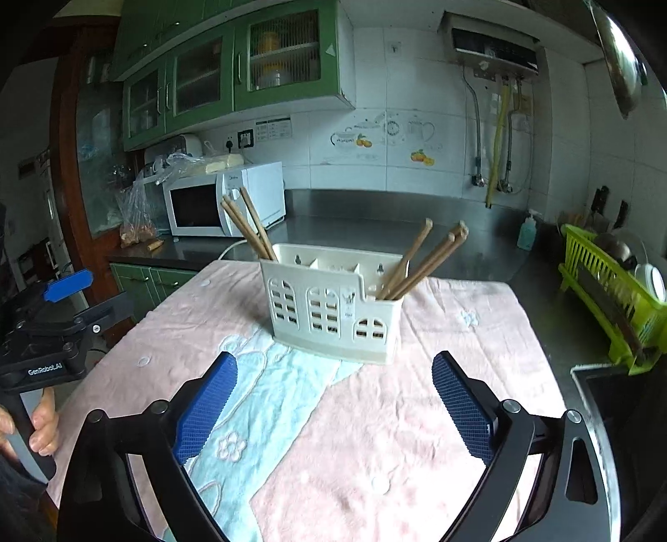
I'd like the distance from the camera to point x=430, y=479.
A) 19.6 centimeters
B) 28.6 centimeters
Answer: A)
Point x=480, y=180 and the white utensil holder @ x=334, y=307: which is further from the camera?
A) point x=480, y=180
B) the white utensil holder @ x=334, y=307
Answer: A)
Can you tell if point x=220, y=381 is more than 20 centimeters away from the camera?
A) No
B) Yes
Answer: A)
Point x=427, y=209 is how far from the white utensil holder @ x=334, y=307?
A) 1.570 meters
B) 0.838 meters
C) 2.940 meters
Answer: B)
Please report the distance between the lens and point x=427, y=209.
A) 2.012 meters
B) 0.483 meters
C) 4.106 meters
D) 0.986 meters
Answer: D)
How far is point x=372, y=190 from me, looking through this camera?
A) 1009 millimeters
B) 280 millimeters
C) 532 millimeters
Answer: A)
